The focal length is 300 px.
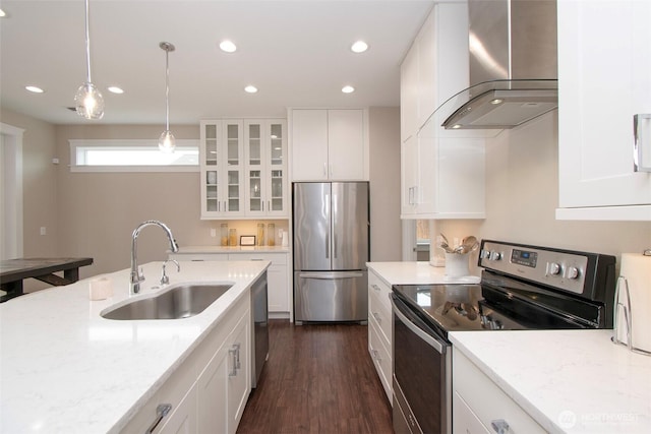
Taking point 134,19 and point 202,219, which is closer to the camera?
point 134,19

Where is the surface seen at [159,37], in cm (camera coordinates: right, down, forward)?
(-124, -134, 221)

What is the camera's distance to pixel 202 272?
2117 mm

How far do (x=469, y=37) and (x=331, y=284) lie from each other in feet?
9.03

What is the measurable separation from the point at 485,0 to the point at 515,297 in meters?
1.42

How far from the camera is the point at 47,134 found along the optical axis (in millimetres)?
4195

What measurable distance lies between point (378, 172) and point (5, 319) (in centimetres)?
335

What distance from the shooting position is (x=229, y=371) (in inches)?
59.9

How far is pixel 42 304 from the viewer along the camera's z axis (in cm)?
134

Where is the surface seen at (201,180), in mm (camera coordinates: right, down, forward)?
(-1685, -499, 4039)

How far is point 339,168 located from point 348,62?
1350 mm

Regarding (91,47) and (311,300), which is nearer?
(91,47)

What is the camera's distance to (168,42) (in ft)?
7.46

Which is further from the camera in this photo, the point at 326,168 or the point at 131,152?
the point at 131,152

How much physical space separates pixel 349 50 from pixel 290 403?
2.72 meters

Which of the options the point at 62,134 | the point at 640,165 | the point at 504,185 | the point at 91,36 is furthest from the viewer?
the point at 62,134

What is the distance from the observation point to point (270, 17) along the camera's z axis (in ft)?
6.59

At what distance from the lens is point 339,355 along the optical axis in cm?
279

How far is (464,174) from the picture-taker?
1.93m

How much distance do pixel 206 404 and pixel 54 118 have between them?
4788mm

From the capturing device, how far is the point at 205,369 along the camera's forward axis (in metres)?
1.18

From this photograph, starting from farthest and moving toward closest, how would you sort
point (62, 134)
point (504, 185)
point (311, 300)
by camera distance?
point (62, 134) → point (311, 300) → point (504, 185)

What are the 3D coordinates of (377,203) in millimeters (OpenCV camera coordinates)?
(656, -166, 3711)
